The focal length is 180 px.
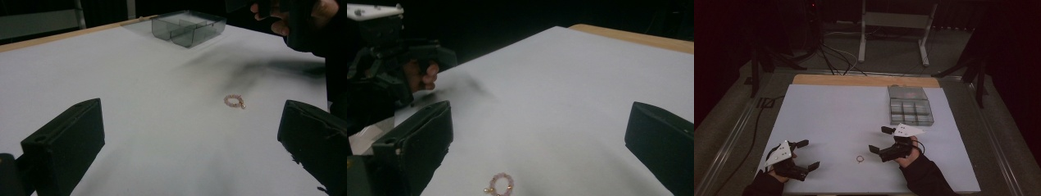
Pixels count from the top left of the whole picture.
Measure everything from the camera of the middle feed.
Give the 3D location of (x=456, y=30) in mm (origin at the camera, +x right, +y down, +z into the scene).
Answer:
(-196, -206, 543)

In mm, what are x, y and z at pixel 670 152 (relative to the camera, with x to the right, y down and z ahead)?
(57, 21, 67)

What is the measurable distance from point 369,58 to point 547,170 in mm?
287

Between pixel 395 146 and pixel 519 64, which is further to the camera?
pixel 519 64

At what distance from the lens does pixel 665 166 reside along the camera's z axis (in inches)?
2.71

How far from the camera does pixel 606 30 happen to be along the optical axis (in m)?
0.522

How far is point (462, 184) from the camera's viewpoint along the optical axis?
204 mm

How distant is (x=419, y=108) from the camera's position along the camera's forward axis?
0.352 m

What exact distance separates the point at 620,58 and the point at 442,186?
0.371 m

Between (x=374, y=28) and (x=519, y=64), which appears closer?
(x=374, y=28)

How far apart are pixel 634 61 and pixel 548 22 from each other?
49.1 cm

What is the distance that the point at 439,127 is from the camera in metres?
0.074

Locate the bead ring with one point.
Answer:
[500, 184]

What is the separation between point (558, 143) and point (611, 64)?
210mm

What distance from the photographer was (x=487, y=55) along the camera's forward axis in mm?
499

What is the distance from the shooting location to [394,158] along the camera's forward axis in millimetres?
52

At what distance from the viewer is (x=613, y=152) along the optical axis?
198mm

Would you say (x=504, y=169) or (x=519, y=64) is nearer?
(x=504, y=169)
